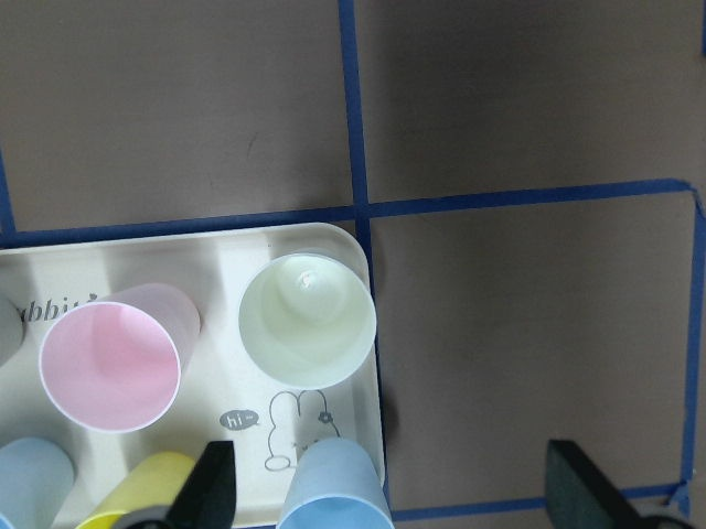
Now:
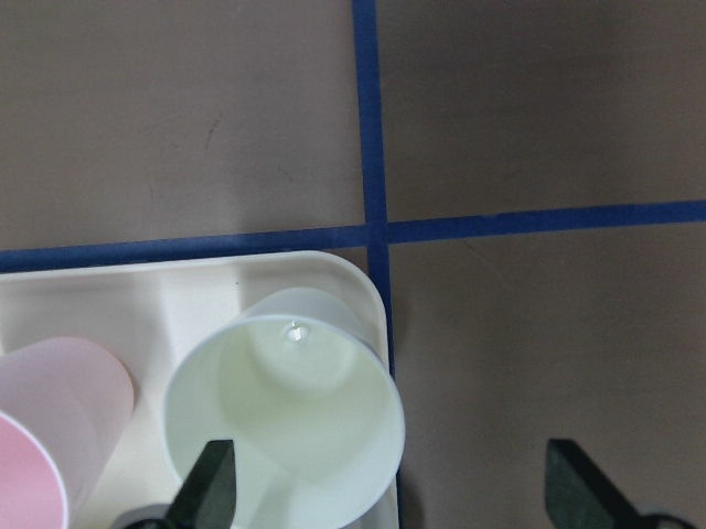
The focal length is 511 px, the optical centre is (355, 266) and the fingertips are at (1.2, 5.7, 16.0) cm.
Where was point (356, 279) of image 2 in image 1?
[348, 241]
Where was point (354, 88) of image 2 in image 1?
[345, 114]
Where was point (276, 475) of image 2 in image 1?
[301, 363]
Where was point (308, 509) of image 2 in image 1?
[321, 378]
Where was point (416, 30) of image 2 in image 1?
[384, 75]
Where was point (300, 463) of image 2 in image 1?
[315, 356]
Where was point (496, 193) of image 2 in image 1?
[440, 183]
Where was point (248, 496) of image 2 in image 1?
[285, 373]
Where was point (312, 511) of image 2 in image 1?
[324, 379]
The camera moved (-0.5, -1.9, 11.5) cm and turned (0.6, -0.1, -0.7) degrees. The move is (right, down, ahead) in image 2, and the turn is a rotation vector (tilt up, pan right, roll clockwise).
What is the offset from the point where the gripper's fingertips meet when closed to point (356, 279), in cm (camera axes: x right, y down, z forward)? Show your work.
Match in image 1: (348, 241)
Lens distortion: small
Without the rotation = (348, 241) rotated by (-0.6, 0.1, 0.7) degrees = (349, 246)
Disparity in y = 246 - 279 = -33 px
Pixels from centre = 246 - 266 = -20 px
Depth = (focal length × move down - pixels from centre × move ahead) / disparity = (511 × (-1.9) - (-20) × 11.5) / (-33) = (-970.9 - (-230)) / (-33) = -740.9 / (-33) = 22.5 cm
Right of the camera = (x - centre x) × depth / focal length = (356 - 355) × 22.5 / 511 = 0.0 cm
Down from the camera = (y - centre y) × depth / focal length = (279 - 266) × 22.5 / 511 = 0.6 cm
From the fingertips = (right, down, depth) - fingertips = (0.0, 0.6, 22.5) - (1.2, 5.7, 16.0) = (-1.2, -5.1, 6.5) cm
Between the fingers? no
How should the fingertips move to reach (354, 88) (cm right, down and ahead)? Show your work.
Match in image 1: (345, 114)
Lens distortion: small
Without the rotation = (345, 114) rotated by (-0.6, 0.1, 0.7) degrees = (348, 120)
Disparity in y = 120 - 88 = 32 px
Pixels from centre = 120 - 266 = -146 px
Depth = (focal length × move down - pixels from centre × move ahead) / disparity = (511 × (-1.9) - (-146) × 11.5) / 32 = (-970.9 - (-1679)) / 32 = 708.1 / 32 = 22.1 cm
Right of the camera = (x - centre x) × depth / focal length = (354 - 355) × 22.1 / 511 = 0.0 cm
Down from the camera = (y - centre y) × depth / focal length = (88 - 266) × 22.1 / 511 = -7.7 cm
From the fingertips = (right, down, depth) - fingertips = (0.0, -7.7, 22.1) - (1.2, 5.7, 16.0) = (-1.2, -13.4, 6.1) cm
Between the fingers? no
